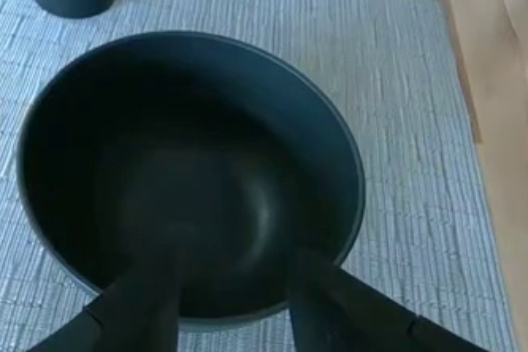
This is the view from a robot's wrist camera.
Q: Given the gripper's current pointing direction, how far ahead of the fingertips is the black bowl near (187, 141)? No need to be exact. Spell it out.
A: nineteen centimetres
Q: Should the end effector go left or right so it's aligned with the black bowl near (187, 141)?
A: left
